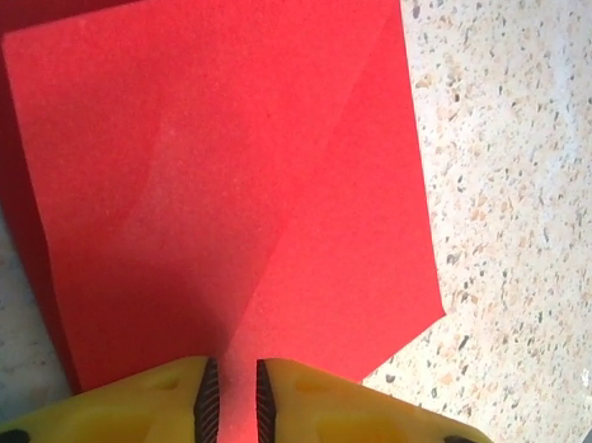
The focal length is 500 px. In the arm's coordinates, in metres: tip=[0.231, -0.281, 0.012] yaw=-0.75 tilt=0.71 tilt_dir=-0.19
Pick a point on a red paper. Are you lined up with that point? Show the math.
Red paper: at (196, 125)
Spot straight below the gripper: (223, 373)
Offset right in the image ≈ -0.008 m
Offset up in the image ≈ 0.047 m
Image right, in the arm's axes = (cos(yaw), sin(yaw)) = (cos(-0.75), sin(-0.75)) = (0.732, -0.682)
Image up, in the arm's axes = (-sin(yaw), cos(yaw)) = (0.682, 0.732)
Move = offset right × image right + offset up × image up = -0.008 × (0.732, -0.682) + 0.047 × (0.682, 0.732) = (0.026, 0.040) m
Goal = tip + move = (0.231, -0.281) + (0.026, 0.040) = (0.257, -0.241) m
Length of the move = √(0.026² + 0.040²) = 0.048 m
Lined up (within 0.02 m)? 0.048 ≥ 0.02, so no
